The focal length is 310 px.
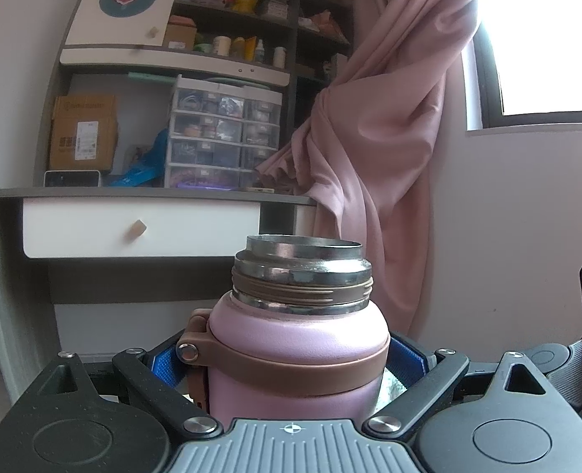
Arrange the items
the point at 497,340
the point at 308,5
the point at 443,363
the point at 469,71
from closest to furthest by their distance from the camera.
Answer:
the point at 443,363, the point at 497,340, the point at 469,71, the point at 308,5

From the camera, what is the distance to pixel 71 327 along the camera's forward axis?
1014 mm

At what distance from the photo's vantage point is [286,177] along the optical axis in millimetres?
1004

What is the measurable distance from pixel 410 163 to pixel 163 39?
3.057 feet

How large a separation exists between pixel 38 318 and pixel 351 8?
5.723ft

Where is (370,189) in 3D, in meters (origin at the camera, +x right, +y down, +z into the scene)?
(0.226, -0.136, 0.877)

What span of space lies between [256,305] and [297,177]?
0.893 meters

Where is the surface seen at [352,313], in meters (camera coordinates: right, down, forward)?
(0.020, 0.026, 0.102)

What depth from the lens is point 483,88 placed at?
2.607ft

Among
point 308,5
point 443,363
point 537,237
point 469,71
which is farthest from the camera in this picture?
point 308,5

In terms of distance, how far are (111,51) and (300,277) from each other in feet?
3.762

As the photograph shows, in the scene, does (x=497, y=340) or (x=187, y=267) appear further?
(x=187, y=267)

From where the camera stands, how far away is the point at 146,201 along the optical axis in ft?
2.037

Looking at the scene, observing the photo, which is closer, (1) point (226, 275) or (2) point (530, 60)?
(2) point (530, 60)

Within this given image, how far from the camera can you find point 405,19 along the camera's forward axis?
0.720 metres

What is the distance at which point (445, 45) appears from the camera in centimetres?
73.2

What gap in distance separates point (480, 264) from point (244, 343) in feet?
2.799

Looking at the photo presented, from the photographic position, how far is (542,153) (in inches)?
22.86

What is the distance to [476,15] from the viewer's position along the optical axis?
640 millimetres

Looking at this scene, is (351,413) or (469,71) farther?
(469,71)

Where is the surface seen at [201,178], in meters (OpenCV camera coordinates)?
(-0.283, -0.185, 0.963)

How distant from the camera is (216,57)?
3.189 feet

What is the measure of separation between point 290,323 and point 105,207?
0.636 meters
